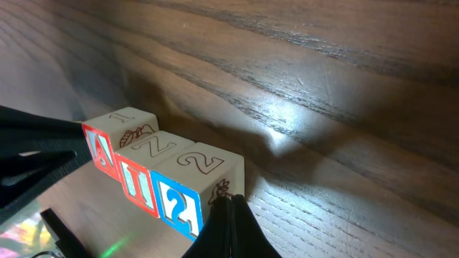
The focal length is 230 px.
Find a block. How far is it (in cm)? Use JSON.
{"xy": [113, 130], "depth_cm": 11.3}
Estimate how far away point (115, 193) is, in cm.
21.8
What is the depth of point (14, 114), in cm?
12.2
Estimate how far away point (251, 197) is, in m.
0.108
